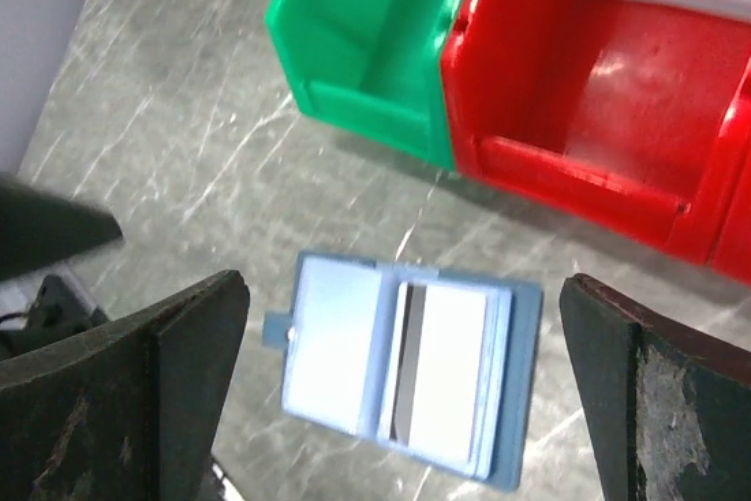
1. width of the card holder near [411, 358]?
9.9 cm.
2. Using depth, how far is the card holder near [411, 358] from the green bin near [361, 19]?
20.3 cm.
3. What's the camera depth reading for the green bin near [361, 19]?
32.8 cm.
